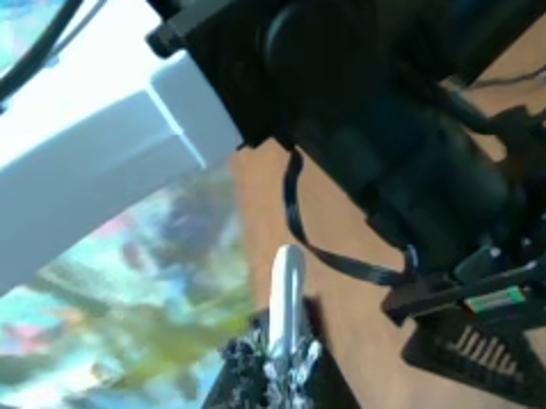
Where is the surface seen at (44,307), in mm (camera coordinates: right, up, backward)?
(-406, -180, -1329)

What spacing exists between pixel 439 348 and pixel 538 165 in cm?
9.8

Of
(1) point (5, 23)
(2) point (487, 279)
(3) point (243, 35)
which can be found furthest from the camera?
(1) point (5, 23)

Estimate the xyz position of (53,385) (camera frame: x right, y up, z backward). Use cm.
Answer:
(-44.7, -36.5, -153.8)

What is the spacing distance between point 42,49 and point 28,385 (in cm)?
140.8

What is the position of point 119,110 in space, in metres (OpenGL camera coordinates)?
(-0.046, 0.029, -0.223)

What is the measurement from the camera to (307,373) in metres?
0.083

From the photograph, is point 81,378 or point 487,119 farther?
point 81,378

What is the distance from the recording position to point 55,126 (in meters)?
0.221

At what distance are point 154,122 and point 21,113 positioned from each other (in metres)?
0.042

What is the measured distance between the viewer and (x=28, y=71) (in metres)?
0.239

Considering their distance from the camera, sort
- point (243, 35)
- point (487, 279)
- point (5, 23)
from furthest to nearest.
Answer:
point (5, 23) > point (487, 279) > point (243, 35)

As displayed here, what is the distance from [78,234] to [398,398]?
422mm

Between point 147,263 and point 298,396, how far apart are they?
1236mm

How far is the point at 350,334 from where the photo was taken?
65.5 cm

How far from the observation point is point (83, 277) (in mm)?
1279

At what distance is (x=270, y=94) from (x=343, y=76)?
26mm

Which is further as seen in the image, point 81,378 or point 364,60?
point 81,378

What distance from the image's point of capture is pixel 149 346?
4.878 feet

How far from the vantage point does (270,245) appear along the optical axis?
75.2cm

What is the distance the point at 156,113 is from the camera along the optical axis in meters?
0.228

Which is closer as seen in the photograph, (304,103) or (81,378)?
(304,103)

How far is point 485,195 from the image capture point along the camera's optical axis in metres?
0.302
